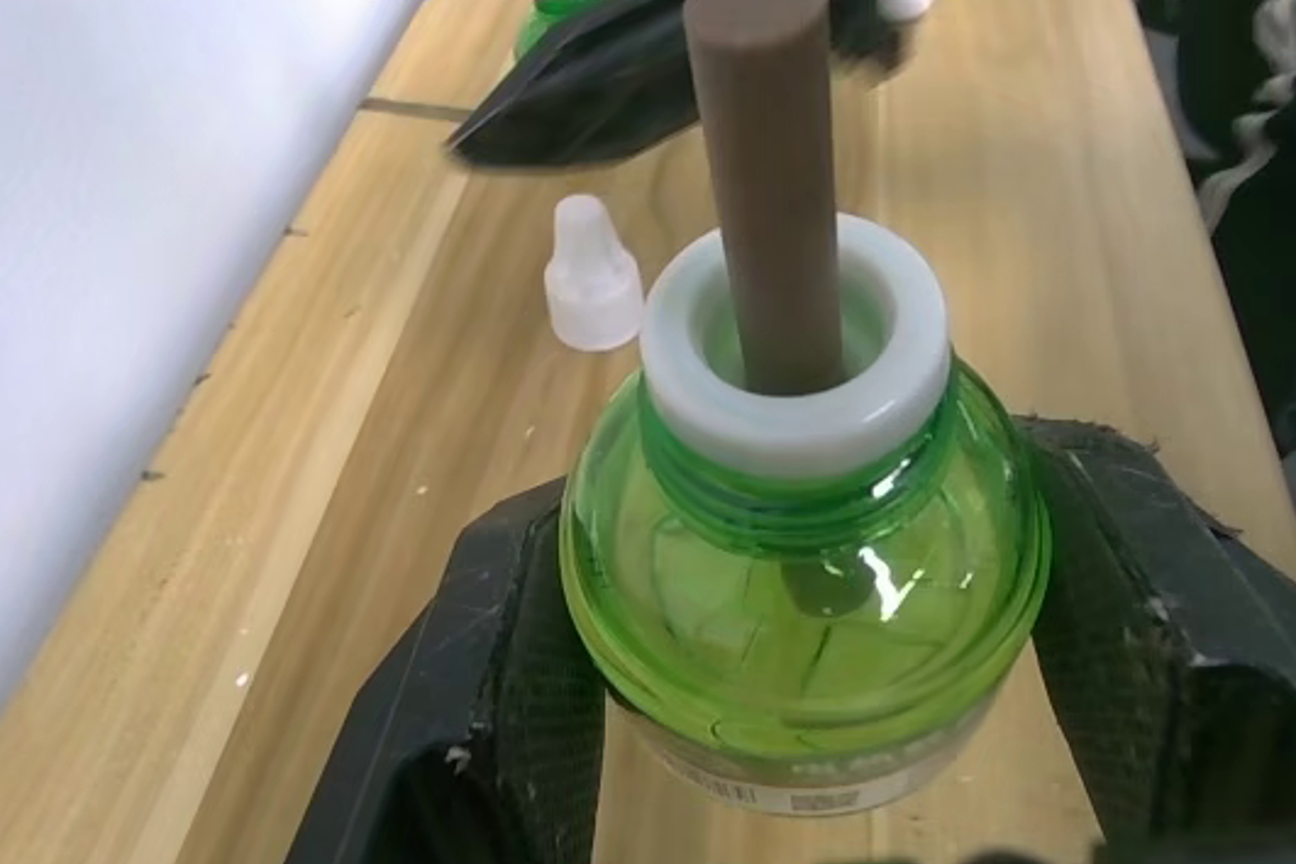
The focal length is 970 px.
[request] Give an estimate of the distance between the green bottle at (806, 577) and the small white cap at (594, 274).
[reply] Close to 220 mm.
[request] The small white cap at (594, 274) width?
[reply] 28 mm
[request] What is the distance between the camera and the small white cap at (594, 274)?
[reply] Looks like 283 mm.
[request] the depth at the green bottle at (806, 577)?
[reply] That's 75 mm.
